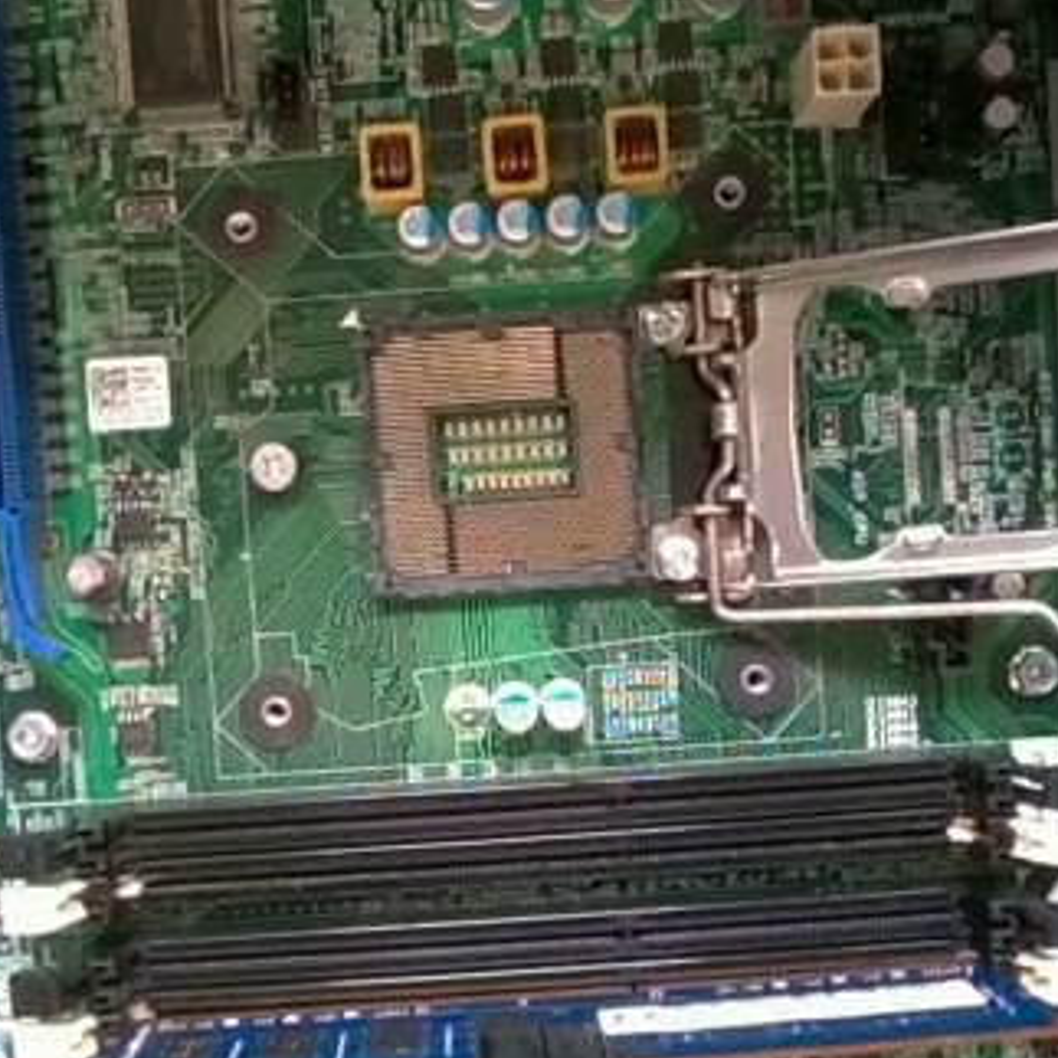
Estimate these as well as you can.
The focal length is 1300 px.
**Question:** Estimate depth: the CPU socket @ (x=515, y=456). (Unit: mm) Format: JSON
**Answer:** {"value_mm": 200}

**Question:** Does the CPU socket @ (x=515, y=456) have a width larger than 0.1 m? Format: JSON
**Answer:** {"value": false}

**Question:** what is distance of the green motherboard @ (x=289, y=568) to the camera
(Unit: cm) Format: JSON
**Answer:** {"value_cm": 20.3}

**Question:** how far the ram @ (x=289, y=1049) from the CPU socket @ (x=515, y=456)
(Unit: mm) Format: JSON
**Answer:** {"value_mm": 95}

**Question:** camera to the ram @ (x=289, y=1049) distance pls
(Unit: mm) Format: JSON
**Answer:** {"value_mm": 189}

